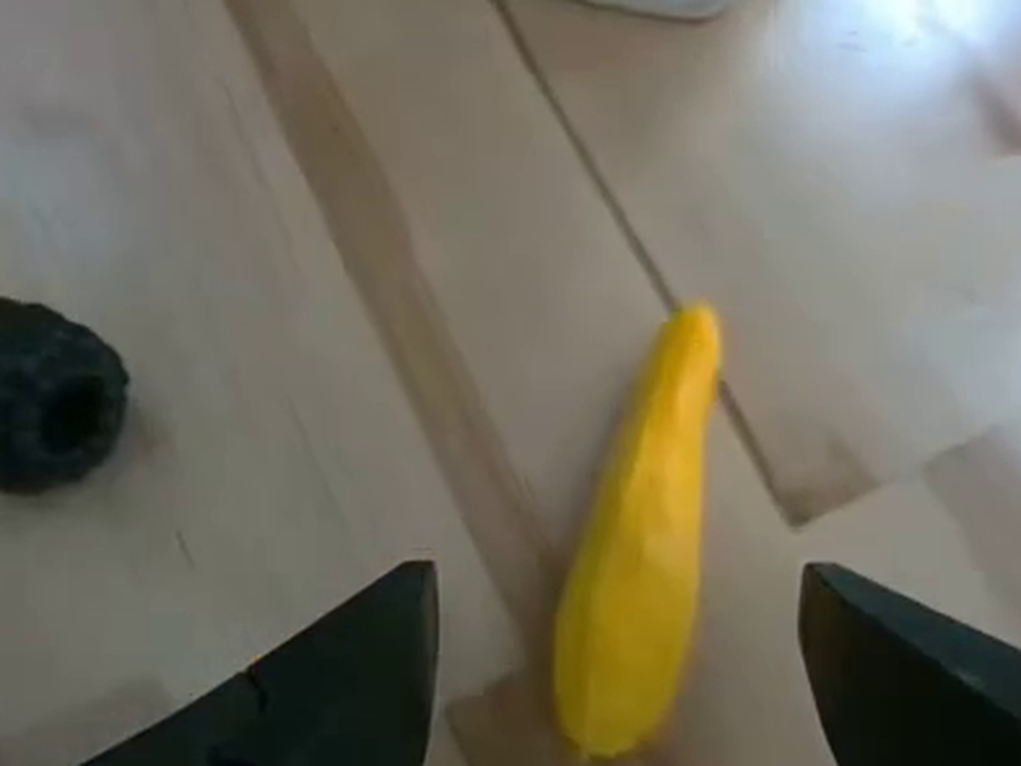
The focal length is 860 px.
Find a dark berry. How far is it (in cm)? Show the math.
Position in the image: (14, 377)
Edges: (12, 299), (12, 492)
Size in pixels = 492 - 299 = 193 px
Actual size ≈ 2.3 cm
Depth = focal length * actual size / size in pixels = 860 * 2.3 / 193 = 10.2 cm
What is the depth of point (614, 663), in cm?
10.4
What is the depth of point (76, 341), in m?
0.10
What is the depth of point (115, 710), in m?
0.10
